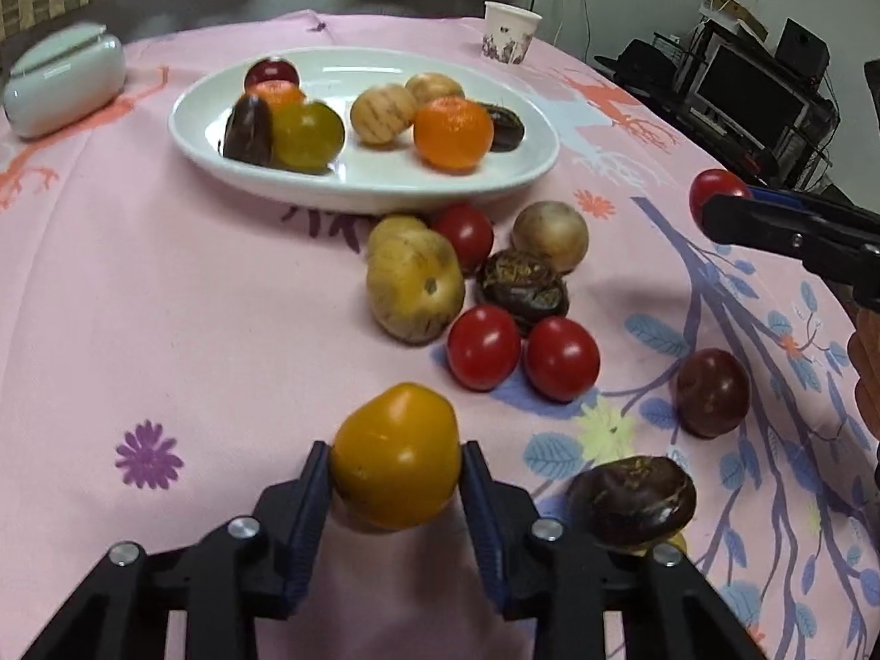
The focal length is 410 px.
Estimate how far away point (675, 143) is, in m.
0.352
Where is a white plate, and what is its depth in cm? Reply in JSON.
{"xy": [377, 171], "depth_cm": 21.8}
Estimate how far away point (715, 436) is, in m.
0.143
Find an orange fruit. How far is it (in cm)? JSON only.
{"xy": [454, 129], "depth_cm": 20.3}
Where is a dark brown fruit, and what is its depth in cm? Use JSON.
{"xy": [710, 382], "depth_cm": 14.1}
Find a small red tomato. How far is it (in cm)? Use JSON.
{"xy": [484, 337], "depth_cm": 14.1}
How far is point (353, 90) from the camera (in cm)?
29.0
